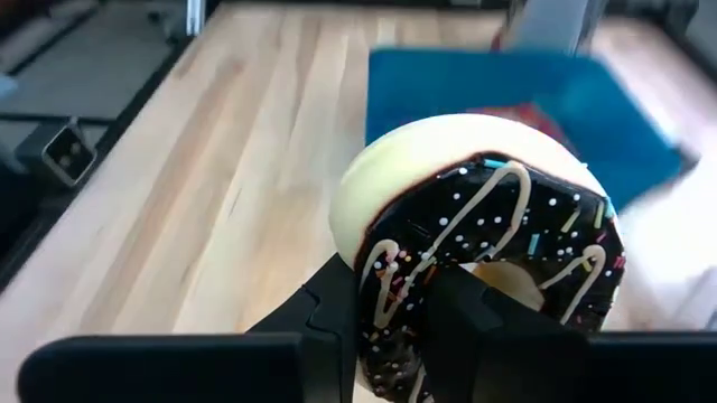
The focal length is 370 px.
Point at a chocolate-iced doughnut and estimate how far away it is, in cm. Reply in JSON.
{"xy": [466, 190], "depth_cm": 6.9}
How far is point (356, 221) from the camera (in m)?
0.076
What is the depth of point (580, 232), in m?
0.075
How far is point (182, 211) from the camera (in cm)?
33.1
